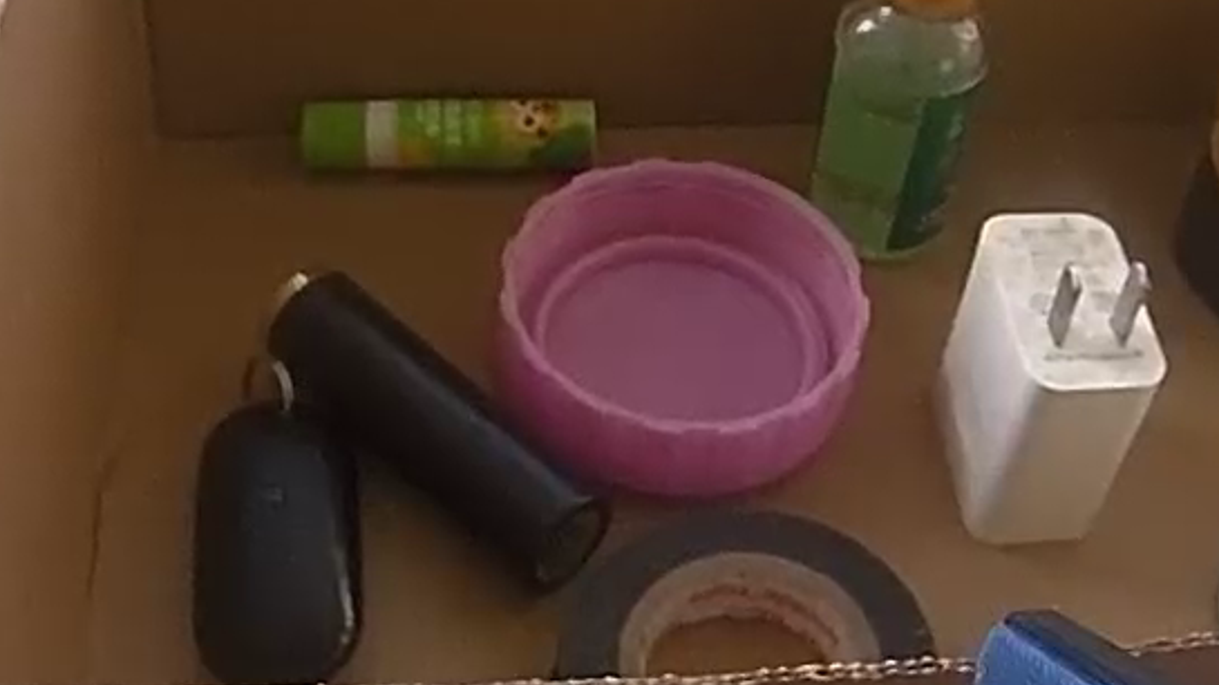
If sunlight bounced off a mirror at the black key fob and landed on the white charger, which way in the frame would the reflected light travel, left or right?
Right.
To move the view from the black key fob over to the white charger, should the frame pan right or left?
Right.
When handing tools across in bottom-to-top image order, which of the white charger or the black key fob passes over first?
The black key fob.
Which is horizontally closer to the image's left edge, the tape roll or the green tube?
The green tube.
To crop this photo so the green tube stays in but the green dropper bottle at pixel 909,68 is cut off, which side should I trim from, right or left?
Right.
